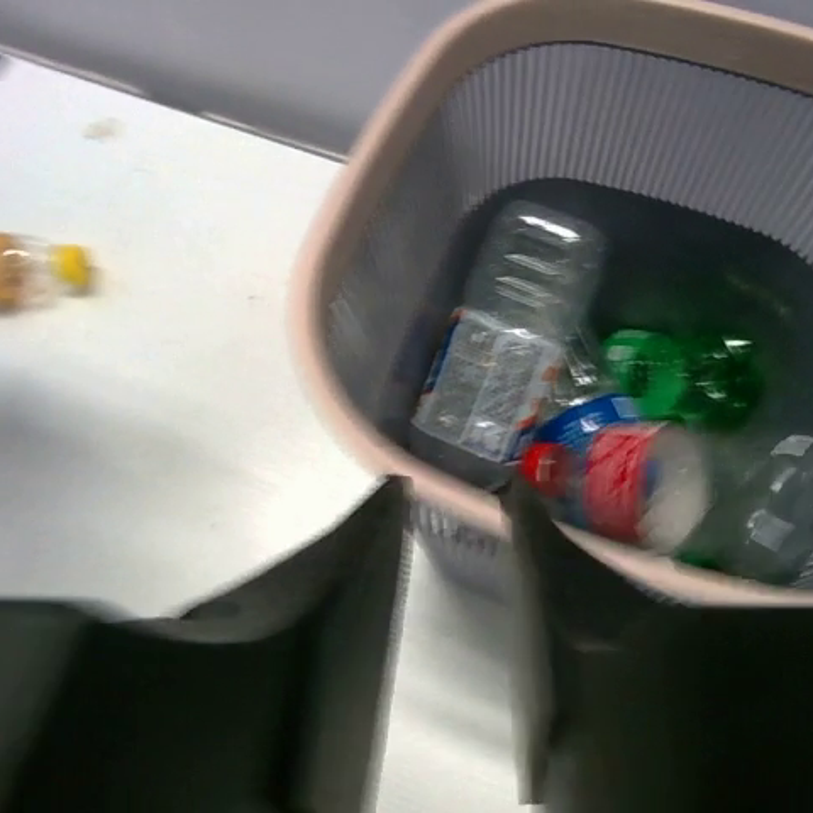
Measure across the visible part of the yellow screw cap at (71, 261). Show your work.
True size ≈ 3.5 cm
Edges: (71, 246), (71, 288)
Size in the image = 288 − 246 = 42 px
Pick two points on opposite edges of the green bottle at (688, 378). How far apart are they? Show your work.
True size ≈ 9.4 cm
Edges: (614, 375), (761, 382)
Size in the image = √((761 − 614)² + (382 − 375)²) = 147 px
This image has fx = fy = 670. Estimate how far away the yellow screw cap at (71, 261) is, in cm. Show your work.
Distance from the camera = focal length × true size / size in the image = 670 × 3.5 / 42 = 55.8 cm
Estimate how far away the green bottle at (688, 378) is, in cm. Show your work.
Distance from the camera = focal length × true size / size in the image = 670 × 9.4 / 147 = 42.8 cm
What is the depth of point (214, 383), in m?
0.541
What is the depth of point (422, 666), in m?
0.458
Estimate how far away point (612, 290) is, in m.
0.461
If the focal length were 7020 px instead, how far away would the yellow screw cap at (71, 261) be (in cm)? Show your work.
Distance from the camera = focal length × true size / size in the image = 7020 × 3.5 / 42 = 585.0 cm
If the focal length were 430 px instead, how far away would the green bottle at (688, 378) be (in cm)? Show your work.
Distance from the camera = focal length × true size / size in the image = 430 × 9.4 / 147 = 27.5 cm
